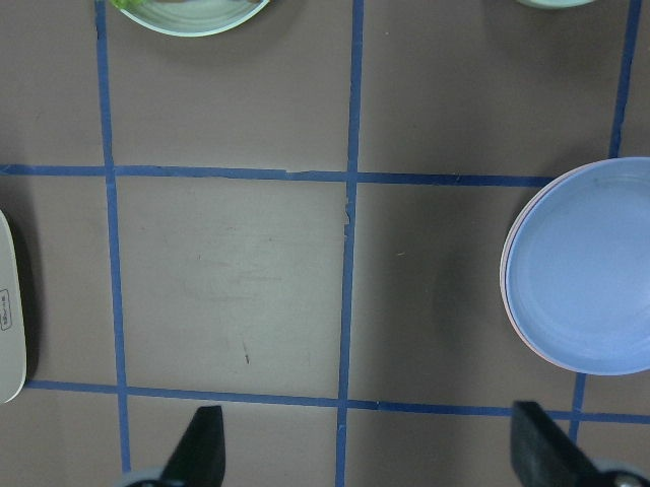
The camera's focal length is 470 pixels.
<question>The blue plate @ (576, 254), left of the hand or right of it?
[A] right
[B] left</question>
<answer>A</answer>
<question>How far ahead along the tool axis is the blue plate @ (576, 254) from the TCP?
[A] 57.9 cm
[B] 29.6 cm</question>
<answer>B</answer>
